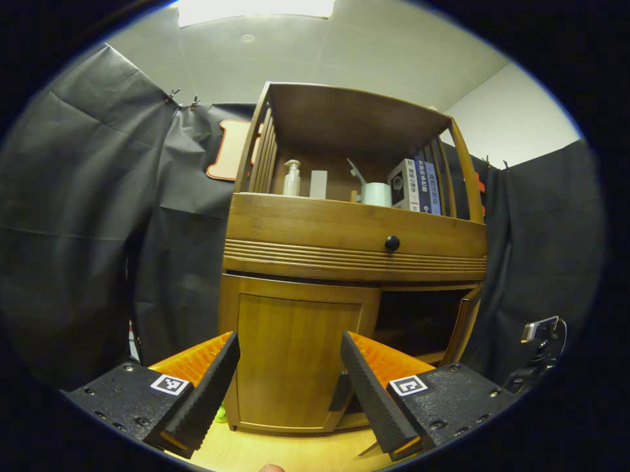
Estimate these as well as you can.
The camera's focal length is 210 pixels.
Camera-to-pump bottle at column 292, row 178 range, in cm?
58 cm
camera to the spot at pixel column 344, row 190 distance pls
(Unit: cm)
73 cm
Guess how far the round dark knob at column 392, row 243 is from the lens. (Unit: cm)
32 cm
Which of these is closer to the viewer: the white roll at column 377, row 195 or the spot at pixel column 447, row 288?
the spot at pixel column 447, row 288
How much deeper does the spot at pixel column 140, row 169 sit in the image than the spot at pixel column 308, row 316, in cm?
14 cm
Is the separation between the spot at pixel column 327, row 130 and the camera under 37 cm?
no
